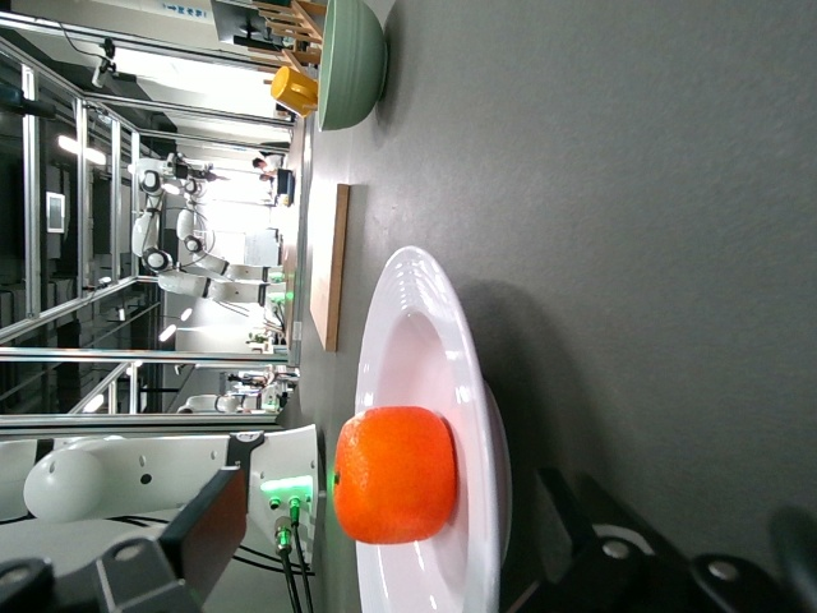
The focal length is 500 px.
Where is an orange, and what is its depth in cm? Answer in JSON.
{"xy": [396, 460], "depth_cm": 22.5}
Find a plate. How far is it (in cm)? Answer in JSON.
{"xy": [418, 356], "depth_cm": 28.0}
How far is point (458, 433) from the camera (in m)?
0.232
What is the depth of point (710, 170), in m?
0.117
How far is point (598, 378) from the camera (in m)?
0.152
